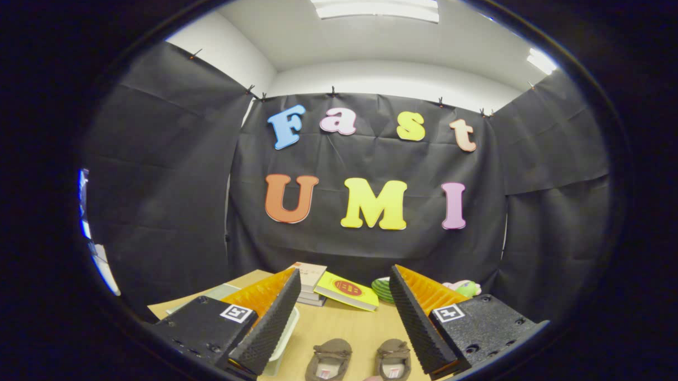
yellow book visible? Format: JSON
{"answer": true}
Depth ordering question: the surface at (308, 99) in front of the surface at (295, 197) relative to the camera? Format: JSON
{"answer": false}
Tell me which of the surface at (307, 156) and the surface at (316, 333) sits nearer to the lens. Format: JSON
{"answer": "surface at (316, 333)"}
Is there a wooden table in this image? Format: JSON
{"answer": true}
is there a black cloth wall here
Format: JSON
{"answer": true}
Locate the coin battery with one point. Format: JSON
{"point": null}
